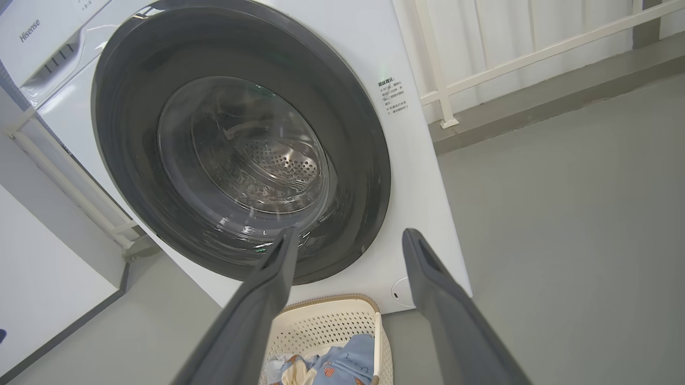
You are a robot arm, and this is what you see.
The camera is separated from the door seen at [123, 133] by 40.1 centimetres.
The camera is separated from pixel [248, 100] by 40.7 centimetres.
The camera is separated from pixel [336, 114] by 33.3 centimetres.
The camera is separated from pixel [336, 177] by 40.1 centimetres.
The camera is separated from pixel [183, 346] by 81.2 centimetres.
